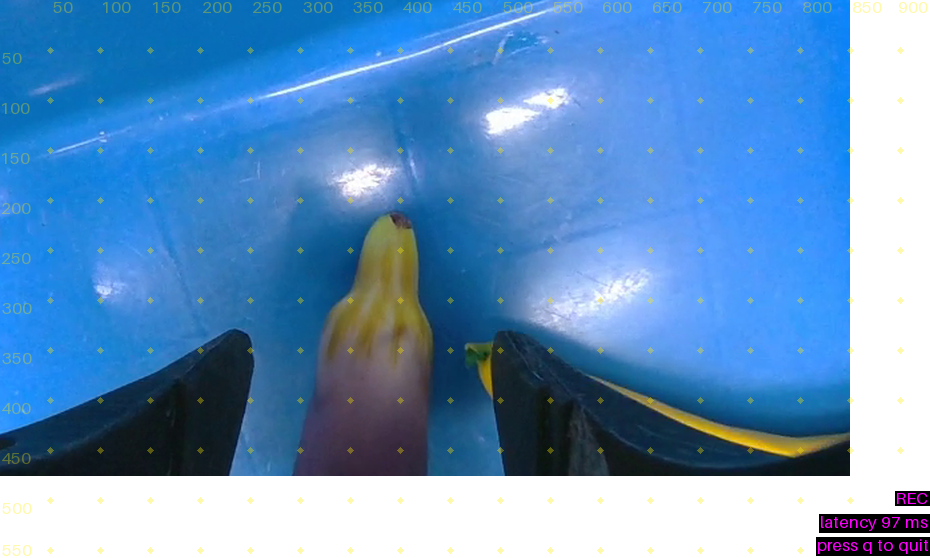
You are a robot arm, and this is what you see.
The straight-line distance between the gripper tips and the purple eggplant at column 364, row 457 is 1.1 inches.
